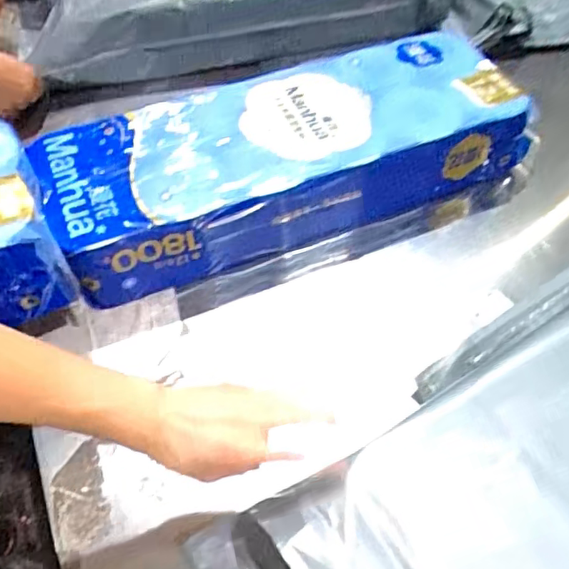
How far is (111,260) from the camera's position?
0.61 metres

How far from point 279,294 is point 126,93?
1.596 feet

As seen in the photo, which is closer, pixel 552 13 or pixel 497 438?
pixel 497 438

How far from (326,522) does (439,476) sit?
93 mm

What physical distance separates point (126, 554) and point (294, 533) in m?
0.19

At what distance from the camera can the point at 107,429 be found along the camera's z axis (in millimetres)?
402

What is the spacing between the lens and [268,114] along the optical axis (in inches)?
27.24

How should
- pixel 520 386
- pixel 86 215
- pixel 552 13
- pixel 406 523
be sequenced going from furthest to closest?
pixel 552 13 > pixel 86 215 > pixel 520 386 > pixel 406 523

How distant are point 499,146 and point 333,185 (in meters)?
0.25

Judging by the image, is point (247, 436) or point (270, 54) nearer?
point (247, 436)

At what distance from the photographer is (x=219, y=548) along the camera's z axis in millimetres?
476

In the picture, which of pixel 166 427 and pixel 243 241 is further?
pixel 243 241

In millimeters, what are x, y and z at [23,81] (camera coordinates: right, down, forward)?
(-376, -293, 815)

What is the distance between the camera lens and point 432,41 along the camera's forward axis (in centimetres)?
77.7

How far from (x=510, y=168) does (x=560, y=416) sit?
440 millimetres

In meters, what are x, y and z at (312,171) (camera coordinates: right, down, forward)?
(0.032, -0.126, 0.632)

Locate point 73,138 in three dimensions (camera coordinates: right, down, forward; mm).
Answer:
(-254, -176, 681)

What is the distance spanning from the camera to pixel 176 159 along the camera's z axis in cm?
65.0

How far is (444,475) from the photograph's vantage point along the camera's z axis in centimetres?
42.5

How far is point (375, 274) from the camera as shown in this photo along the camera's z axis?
0.71 metres

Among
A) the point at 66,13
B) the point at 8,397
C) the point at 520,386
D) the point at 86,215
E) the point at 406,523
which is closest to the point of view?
the point at 8,397

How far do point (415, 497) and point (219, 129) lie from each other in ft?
1.53

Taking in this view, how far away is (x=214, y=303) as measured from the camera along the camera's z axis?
0.67m
